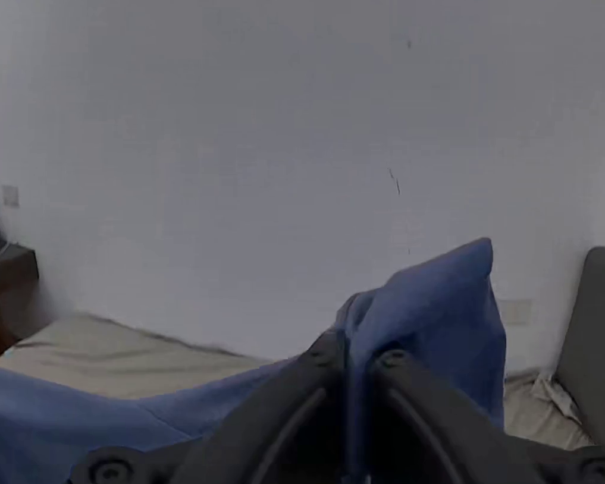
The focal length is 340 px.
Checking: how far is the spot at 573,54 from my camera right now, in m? About 0.662 metres.
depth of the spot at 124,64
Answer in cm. About 99.5 centimetres.
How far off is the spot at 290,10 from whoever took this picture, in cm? About 83.0 centimetres.
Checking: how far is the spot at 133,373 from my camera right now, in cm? About 103.2 centimetres.
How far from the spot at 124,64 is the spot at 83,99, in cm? About 24.5 centimetres.
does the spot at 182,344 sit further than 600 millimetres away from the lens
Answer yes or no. Yes.
